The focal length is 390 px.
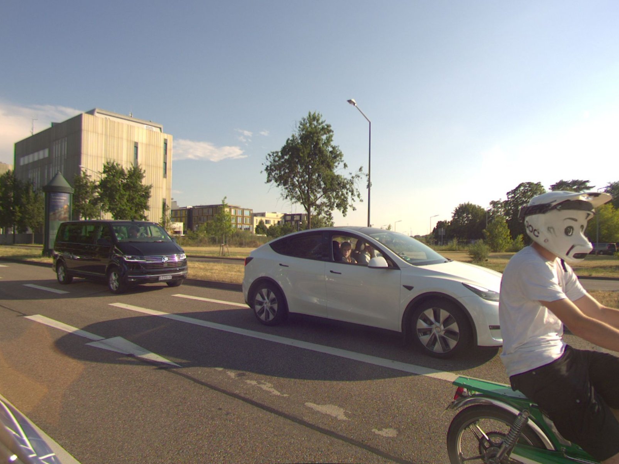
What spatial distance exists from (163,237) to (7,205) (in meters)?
76.9

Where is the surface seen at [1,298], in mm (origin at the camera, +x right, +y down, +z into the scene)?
(-7534, 1576, 9711)

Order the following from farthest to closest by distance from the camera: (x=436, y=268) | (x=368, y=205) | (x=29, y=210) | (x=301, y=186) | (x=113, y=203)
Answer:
(x=29, y=210) > (x=113, y=203) > (x=301, y=186) > (x=368, y=205) > (x=436, y=268)

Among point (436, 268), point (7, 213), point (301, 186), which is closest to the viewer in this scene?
point (436, 268)

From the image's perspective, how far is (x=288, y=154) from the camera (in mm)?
27547

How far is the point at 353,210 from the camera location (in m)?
28.8

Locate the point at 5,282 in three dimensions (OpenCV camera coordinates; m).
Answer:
(-10.21, 1.65, 13.34)

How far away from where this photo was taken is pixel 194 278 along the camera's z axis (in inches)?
482

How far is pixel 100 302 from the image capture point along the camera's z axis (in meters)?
9.09

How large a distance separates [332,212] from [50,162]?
74731mm

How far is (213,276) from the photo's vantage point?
13.0 m

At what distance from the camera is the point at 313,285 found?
576 centimetres

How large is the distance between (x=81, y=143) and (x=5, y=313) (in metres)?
75.1

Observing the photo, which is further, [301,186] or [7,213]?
[7,213]

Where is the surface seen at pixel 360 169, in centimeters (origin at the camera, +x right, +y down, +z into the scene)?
(383, -453, 2876)

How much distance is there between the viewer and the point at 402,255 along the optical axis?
5042 mm

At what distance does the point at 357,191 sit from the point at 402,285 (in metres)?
24.7

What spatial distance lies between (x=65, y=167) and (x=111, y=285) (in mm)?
79072

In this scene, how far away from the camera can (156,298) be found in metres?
9.51

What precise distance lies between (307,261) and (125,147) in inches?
3235

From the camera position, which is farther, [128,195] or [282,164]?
[128,195]

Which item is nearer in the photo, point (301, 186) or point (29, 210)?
point (301, 186)

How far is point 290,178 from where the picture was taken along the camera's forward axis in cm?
3157
